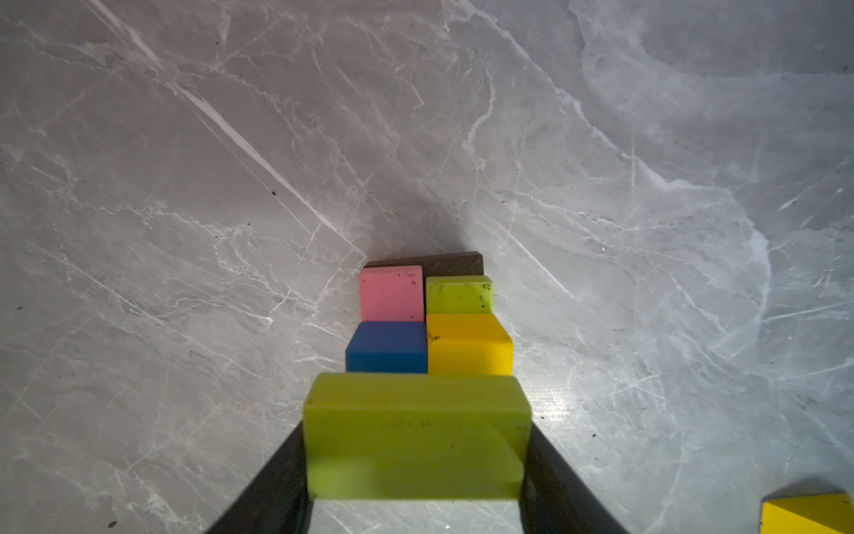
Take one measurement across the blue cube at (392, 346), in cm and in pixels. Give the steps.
Actual span ≈ 2.9 cm
Edges: (347, 346), (427, 347)
Span in pixels = √((427 − 347)² + (347 − 346)²) = 80 px
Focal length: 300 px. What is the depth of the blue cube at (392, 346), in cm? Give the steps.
Depth = focal length × actual span ÷ span in pixels = 300 × 2.9 ÷ 80 = 10.9 cm
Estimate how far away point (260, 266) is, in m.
0.180
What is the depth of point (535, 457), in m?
0.077
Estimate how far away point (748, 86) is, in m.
0.162
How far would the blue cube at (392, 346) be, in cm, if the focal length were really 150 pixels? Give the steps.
Depth = focal length × actual span ÷ span in pixels = 150 × 2.9 ÷ 80 = 5.4 cm
